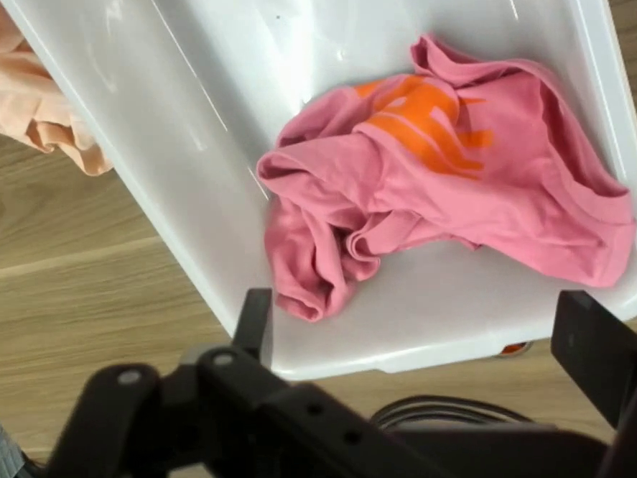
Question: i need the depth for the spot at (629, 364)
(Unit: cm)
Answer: It's about 12.5 cm away.

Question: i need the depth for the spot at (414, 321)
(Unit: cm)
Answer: It's about 35.2 cm away.

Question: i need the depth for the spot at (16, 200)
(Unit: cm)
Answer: It's about 50.4 cm away.

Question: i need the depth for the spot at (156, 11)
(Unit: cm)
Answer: It's about 35.7 cm away.

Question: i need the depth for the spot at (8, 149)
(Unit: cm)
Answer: It's about 47.3 cm away.

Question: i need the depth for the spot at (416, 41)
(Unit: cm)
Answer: It's about 33.0 cm away.

